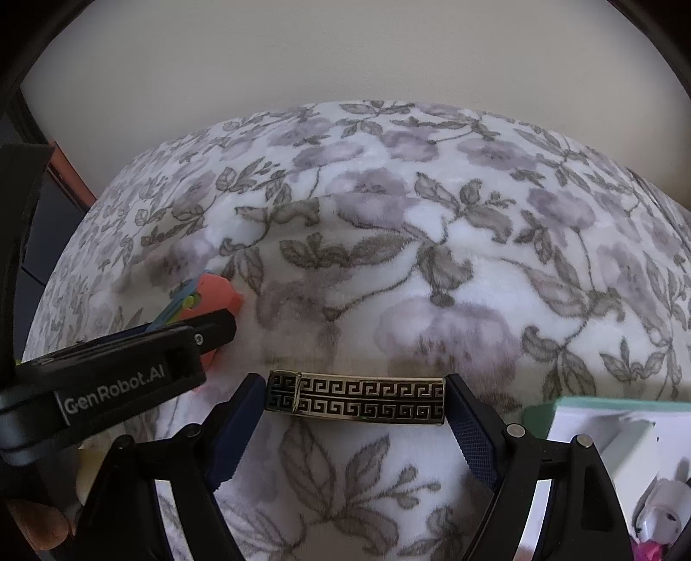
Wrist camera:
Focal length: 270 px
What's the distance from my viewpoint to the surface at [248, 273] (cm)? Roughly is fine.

17 cm

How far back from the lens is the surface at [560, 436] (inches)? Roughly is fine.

3 in

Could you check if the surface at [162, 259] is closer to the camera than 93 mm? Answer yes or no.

no

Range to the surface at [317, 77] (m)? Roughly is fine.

0.26 m

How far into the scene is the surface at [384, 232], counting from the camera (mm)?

157 mm

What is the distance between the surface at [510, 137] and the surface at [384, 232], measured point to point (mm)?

198 mm

